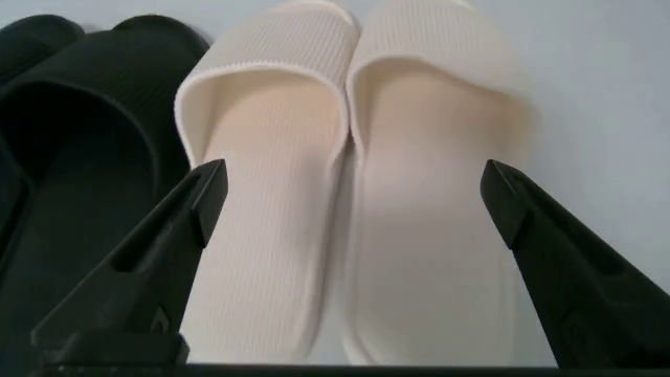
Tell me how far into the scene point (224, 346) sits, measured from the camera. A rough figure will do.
~18 centimeters
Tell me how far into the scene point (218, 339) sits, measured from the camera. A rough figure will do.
~18 centimeters
